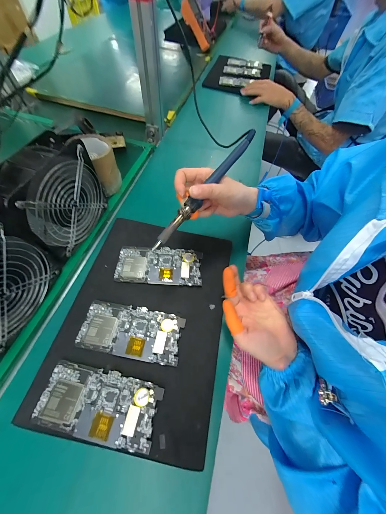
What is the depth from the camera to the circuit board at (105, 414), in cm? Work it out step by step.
Opposite edges: (33, 409), (151, 442)
Actual size parallel to the image plane ≈ 16.2 cm
Size in pixels = √((151 - 33)² + (442 - 409)²) = 123 px
Focal length ≈ 190 px
Depth = focal length × actual size / size in pixels = 190 × 16.2 / 123 = 25.0 cm
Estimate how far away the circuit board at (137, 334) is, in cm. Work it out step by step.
Opposite edges: (81, 326), (178, 347)
Actual size parallel to the image plane ≈ 15.5 cm
Size in pixels = √((178 - 81)² + (347 - 326)²) = 99 px
Depth = focal length × actual size / size in pixels = 190 × 15.5 / 99 = 29.7 cm
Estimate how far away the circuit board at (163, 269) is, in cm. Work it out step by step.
Opposite edges: (117, 263), (200, 268)
Actual size parallel to the image plane ≈ 15.4 cm
Size in pixels = √((200 - 117)² + (268 - 263)²) = 83 px
Depth = focal length × actual size / size in pixels = 190 × 15.4 / 83 = 35.3 cm
